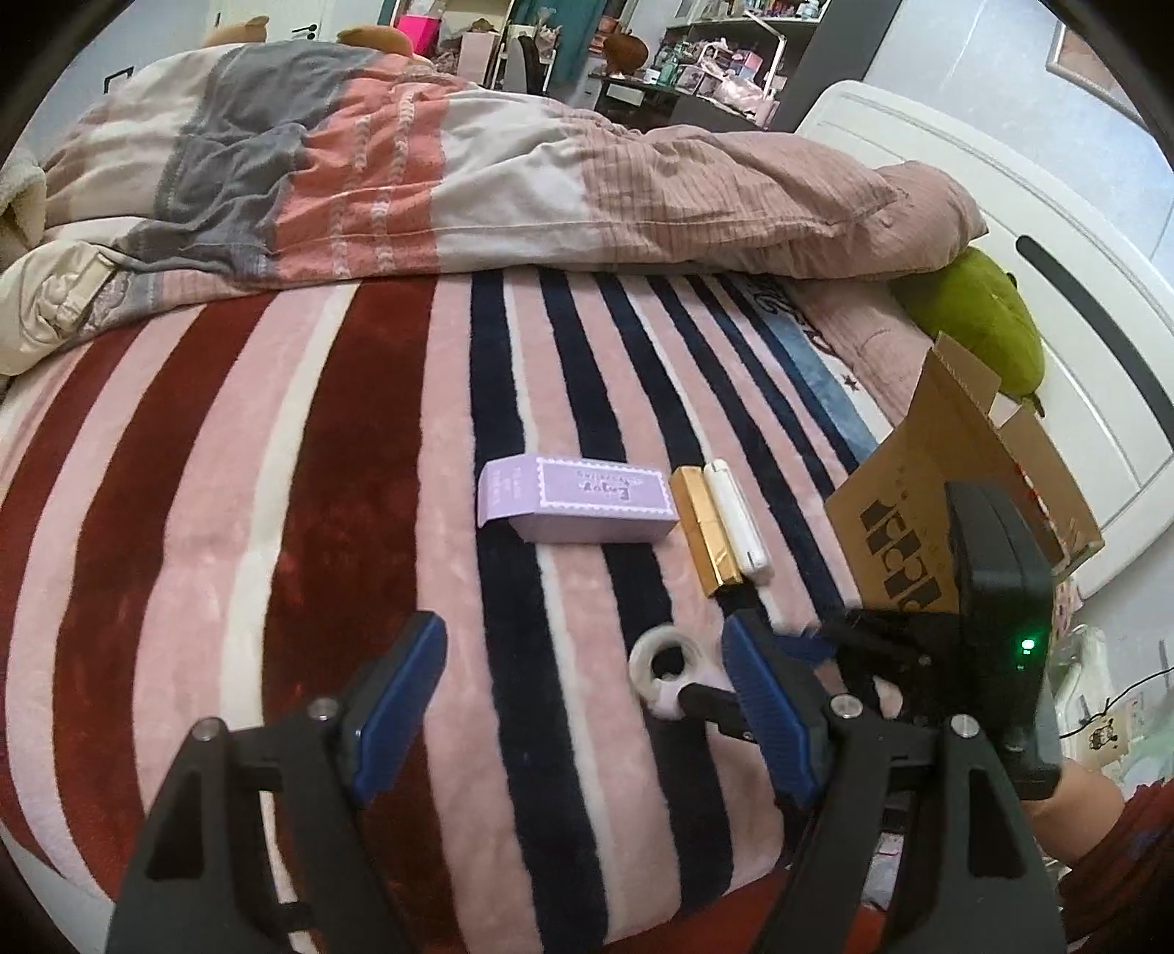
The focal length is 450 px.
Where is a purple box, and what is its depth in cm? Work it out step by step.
Location: (577, 500)
Edges: (477, 494), (676, 511)
Span in pixels = √((676 − 477)² + (511 − 494)²) = 200 px
True span ≈ 11.1 cm
Depth = focal length × true span / span in pixels = 450 × 11.1 / 200 = 25.0 cm
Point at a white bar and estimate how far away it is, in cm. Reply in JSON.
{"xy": [736, 525], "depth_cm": 25.9}
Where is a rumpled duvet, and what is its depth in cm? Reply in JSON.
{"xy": [441, 162], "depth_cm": 33.0}
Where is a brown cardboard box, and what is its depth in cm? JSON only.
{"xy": [915, 471], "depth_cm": 24.5}
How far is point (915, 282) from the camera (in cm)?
56.5
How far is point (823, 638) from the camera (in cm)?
18.9
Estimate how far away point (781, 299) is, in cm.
60.2
